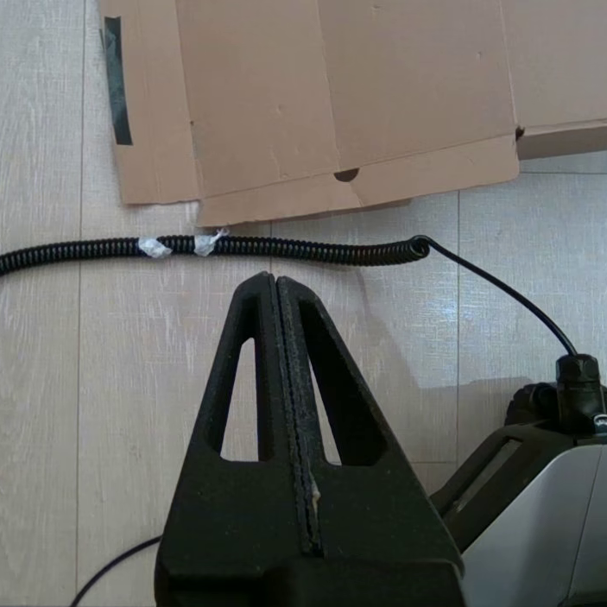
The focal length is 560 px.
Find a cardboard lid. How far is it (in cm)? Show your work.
Pixel: (300, 117)
Endpoints: (128, 112), (514, 112)
Apparent span = 514 - 128 = 386 px
Actual span ≈ 37.9 cm
Distance = focal length · actual span / apparent span = 560 · 37.9 / 386 = 55.0 cm
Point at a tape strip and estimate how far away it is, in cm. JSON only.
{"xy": [154, 249], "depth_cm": 58.9}
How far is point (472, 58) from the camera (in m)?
0.494
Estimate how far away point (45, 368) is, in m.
0.608
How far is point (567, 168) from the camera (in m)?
0.609
